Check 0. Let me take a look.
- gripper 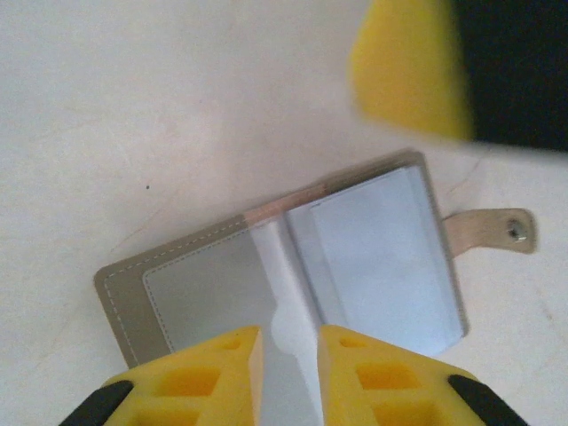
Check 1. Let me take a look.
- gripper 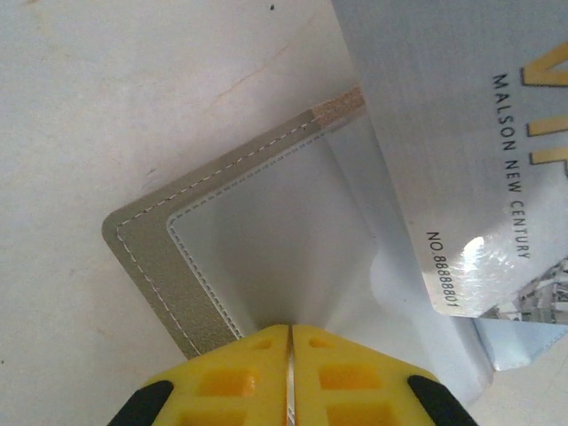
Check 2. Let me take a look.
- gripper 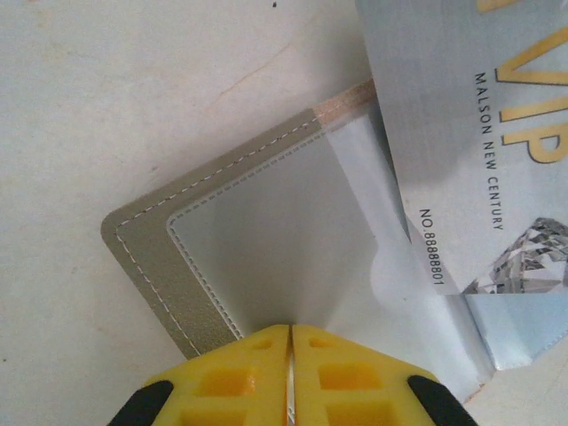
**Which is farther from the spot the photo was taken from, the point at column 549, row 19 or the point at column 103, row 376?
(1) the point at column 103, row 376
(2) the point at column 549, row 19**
1

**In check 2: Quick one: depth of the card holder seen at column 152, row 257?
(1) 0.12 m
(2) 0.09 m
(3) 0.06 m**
2

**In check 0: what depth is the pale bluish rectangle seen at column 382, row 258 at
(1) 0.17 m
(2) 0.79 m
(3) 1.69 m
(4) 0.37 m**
1

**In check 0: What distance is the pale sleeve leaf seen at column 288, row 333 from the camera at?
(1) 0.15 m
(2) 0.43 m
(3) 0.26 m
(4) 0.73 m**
1

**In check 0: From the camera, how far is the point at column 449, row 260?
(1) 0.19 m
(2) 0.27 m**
1

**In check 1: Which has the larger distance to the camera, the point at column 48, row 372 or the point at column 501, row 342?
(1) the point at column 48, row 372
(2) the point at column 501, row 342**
2

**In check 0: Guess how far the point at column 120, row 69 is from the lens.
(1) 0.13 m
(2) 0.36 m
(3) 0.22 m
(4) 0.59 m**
1

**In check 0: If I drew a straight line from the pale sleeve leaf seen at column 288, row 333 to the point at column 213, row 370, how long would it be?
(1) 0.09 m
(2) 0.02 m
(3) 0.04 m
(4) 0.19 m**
1

